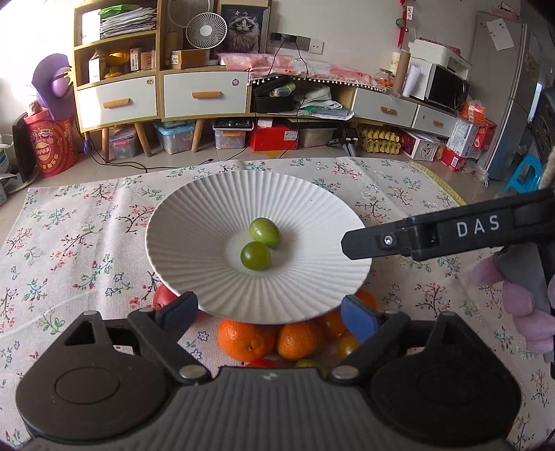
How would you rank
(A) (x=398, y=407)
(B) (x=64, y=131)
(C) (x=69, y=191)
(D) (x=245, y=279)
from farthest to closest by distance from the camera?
(B) (x=64, y=131), (C) (x=69, y=191), (D) (x=245, y=279), (A) (x=398, y=407)

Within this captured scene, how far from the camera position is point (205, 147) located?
3.903 ft

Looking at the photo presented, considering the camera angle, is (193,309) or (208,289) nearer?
(193,309)

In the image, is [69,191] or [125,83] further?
[125,83]

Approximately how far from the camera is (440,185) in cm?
46.8

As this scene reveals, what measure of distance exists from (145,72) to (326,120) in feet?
2.90

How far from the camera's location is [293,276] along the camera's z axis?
0.23m

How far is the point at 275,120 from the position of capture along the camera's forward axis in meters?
1.17

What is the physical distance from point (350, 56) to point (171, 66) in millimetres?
1010

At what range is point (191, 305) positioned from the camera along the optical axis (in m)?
0.12

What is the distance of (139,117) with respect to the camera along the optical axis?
0.92m

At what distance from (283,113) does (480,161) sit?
1707 mm

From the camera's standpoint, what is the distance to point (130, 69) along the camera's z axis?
0.86 metres

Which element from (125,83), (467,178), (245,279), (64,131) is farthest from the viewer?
(467,178)

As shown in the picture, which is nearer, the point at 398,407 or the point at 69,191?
the point at 398,407

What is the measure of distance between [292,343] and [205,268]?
3.89 inches

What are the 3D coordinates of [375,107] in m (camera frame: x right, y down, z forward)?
(0.569, -0.697, 1.172)

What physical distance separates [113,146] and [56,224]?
96.0 cm

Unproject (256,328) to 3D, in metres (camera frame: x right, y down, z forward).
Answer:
(-0.009, 0.062, 0.170)

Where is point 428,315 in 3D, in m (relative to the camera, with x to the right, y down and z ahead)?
(0.166, 0.082, 0.224)

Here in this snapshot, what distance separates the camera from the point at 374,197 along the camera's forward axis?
376 mm

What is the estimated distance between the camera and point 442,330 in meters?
0.07

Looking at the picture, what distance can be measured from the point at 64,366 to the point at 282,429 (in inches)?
2.36
